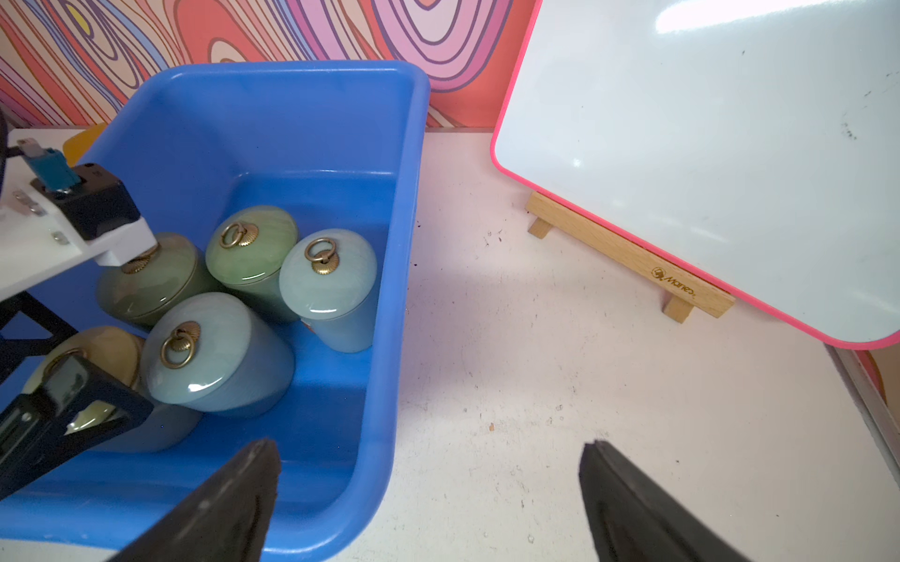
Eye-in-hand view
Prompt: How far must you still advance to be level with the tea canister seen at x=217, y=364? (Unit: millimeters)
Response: 111 millimeters

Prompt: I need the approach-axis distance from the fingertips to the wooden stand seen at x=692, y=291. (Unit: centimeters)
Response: 18.6 centimeters

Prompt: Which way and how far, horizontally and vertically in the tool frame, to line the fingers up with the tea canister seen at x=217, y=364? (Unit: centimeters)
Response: 15.6 centimeters left, then 6.1 centimeters down

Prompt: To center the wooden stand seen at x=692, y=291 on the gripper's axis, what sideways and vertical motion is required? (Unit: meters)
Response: 0.226 meters right, then 0.045 meters down

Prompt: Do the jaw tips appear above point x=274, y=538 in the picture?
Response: yes

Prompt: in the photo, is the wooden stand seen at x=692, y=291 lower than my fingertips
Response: no

